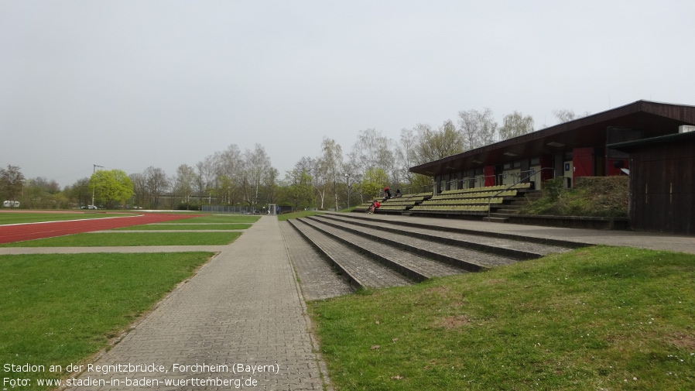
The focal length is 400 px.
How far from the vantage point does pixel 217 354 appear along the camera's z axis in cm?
471

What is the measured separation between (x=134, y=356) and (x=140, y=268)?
693 centimetres

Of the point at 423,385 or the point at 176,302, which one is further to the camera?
the point at 176,302

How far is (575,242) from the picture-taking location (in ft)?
25.4

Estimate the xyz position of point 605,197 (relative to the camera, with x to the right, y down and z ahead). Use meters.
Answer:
(8.71, 0.05, 13.55)

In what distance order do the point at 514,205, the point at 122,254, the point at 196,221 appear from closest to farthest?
the point at 122,254 → the point at 514,205 → the point at 196,221

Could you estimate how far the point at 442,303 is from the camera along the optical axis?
5.59 metres

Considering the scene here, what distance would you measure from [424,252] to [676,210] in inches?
252

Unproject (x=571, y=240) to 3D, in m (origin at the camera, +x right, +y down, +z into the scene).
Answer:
(4.54, 0.91, 8.12)

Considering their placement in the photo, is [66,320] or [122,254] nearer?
[66,320]

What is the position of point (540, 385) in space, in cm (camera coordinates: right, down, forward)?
(151, 149, 313)

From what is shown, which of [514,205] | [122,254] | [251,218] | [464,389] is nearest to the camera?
[464,389]

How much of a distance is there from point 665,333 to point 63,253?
16.2 meters

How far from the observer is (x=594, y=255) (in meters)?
6.38

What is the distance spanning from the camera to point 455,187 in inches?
1412

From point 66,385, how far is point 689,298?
612 cm

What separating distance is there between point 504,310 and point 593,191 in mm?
12109

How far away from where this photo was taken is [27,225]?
95.5 ft

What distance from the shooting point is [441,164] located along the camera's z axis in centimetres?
3256

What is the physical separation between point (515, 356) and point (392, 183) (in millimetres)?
61540

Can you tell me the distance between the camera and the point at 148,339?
5309mm

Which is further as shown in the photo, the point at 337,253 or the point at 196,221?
the point at 196,221

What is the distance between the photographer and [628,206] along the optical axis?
37.9ft
